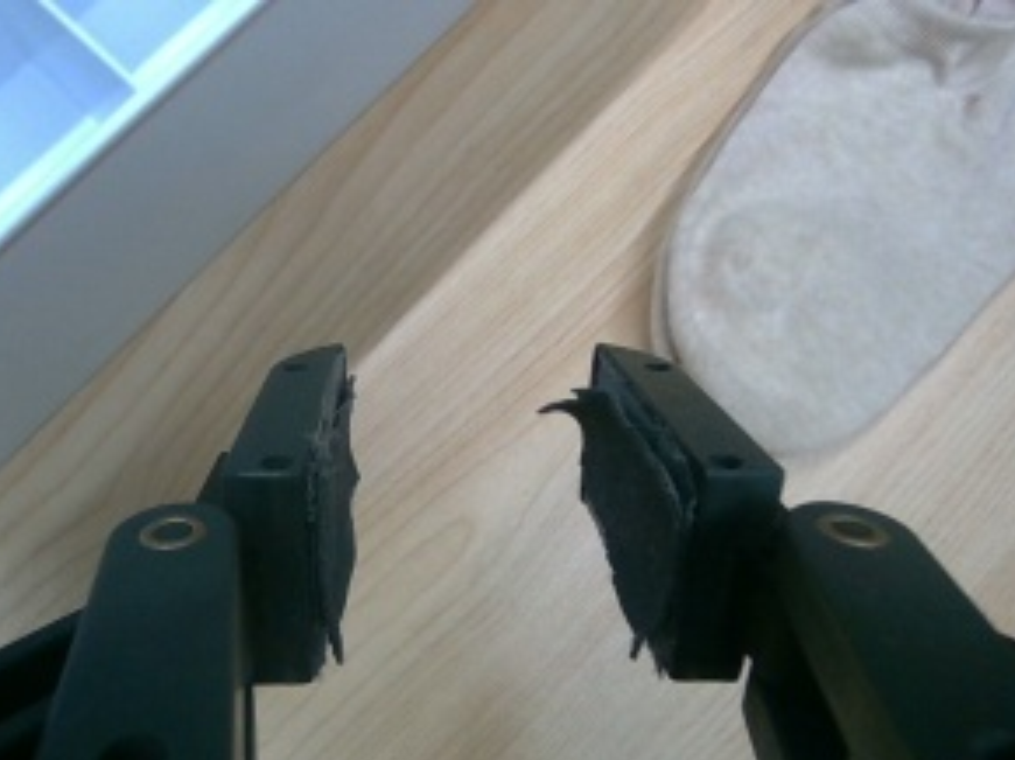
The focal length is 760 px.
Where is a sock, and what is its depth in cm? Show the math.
Pixel: (883, 194)
Endpoints: (784, 62), (1013, 273)
Span in the image = √((1013 - 784)² + (273 - 62)²) = 311 px
True span ≈ 8.5 cm
Distance = focal length · true span / span in the image = 760 · 8.5 / 311 = 20.8 cm
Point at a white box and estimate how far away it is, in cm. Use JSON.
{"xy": [8, 330], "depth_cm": 13.0}
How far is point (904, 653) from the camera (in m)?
0.060
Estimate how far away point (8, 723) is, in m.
0.066
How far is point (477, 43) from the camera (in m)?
0.205
